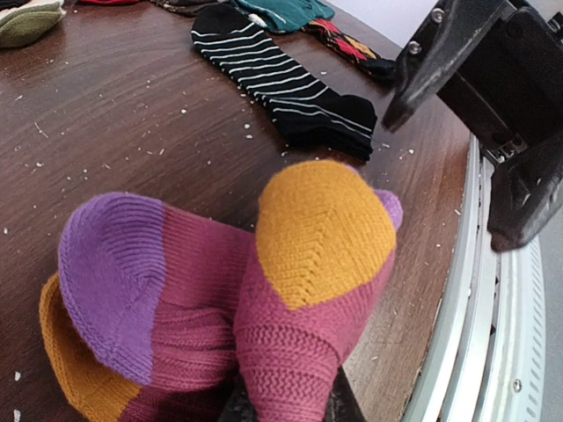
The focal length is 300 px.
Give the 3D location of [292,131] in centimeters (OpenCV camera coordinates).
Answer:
(0.2, -5.6, 18.1)

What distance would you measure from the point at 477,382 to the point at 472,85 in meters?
0.169

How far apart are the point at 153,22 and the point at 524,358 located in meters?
0.435

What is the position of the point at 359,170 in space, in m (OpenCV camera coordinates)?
(0.048, -0.034, 0.200)

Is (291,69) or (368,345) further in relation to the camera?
(291,69)

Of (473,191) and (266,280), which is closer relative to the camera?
(266,280)

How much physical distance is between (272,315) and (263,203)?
1.43 inches

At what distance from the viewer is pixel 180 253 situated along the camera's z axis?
4.22 inches

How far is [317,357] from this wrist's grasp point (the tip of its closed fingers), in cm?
3.2

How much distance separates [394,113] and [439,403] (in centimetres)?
14.6

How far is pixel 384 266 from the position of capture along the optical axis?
0.292 feet

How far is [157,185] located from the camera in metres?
0.133

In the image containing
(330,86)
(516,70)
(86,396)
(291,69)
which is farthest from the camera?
(330,86)

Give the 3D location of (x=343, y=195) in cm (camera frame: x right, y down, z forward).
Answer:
(1.6, -0.7, 8.5)

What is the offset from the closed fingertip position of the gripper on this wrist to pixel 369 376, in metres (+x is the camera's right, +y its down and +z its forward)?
(0.036, 0.020, 0.027)

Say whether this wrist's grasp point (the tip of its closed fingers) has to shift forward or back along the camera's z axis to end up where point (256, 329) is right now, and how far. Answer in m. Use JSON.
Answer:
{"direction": "back", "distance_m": 0.022}

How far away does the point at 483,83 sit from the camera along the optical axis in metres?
0.108

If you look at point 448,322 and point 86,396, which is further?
point 448,322

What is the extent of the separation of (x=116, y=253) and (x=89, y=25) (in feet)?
0.822

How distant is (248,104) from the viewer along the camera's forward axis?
0.195 m

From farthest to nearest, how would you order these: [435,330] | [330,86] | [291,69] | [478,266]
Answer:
[330,86], [291,69], [478,266], [435,330]

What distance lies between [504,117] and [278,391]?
0.484ft

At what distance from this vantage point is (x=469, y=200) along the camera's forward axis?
25.0cm

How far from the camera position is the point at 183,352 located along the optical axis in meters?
0.076

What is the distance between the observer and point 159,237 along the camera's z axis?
0.103 m

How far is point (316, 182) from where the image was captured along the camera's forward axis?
8.7cm

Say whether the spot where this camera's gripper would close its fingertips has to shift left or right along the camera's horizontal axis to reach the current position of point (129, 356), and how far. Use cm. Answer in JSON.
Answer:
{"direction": "left", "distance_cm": 4.2}
